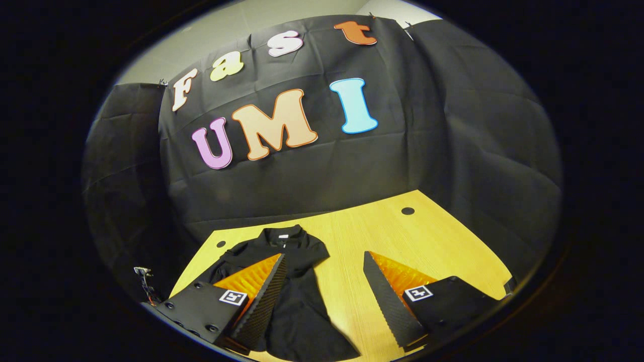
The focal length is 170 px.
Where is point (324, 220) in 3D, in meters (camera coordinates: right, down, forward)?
(0.024, 0.113, 0.700)

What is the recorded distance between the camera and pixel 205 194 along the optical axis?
0.879 meters

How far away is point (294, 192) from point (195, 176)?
0.670 meters

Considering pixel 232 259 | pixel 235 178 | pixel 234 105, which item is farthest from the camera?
pixel 235 178

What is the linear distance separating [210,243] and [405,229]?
0.874 metres

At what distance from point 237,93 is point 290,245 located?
33.69 inches

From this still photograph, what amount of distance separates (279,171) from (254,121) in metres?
0.313

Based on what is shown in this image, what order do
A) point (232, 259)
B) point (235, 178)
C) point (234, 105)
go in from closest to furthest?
point (232, 259)
point (234, 105)
point (235, 178)

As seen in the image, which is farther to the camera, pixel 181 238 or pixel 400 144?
pixel 181 238

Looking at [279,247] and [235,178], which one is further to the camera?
[235,178]

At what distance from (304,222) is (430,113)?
0.871 meters

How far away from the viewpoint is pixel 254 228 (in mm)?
759

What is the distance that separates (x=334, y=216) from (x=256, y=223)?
1.679ft

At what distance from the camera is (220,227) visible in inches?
38.25

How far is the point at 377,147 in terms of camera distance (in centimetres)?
70.2

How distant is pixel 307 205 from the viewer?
2.842 ft

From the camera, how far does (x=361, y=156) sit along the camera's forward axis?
28.72 inches

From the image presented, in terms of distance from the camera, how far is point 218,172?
2.678 ft

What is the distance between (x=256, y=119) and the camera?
0.668 m

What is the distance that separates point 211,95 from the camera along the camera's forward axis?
60.6 centimetres

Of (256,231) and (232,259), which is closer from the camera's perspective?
(232,259)

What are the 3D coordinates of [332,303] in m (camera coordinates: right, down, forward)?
(0.032, 0.289, 0.318)

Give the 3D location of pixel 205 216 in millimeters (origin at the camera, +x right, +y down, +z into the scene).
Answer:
(-782, 153, 944)
